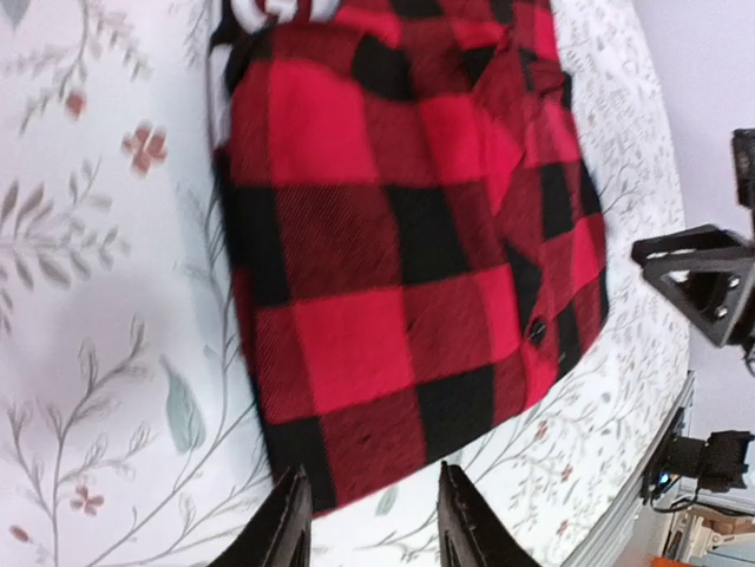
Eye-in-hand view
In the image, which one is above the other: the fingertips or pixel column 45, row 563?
the fingertips

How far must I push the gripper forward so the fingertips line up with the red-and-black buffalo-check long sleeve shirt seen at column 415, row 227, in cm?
8.0 centimeters

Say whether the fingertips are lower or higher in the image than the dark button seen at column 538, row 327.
lower

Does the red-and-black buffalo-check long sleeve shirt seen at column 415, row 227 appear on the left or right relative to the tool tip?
right

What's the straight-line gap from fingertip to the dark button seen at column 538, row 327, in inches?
4.8 inches

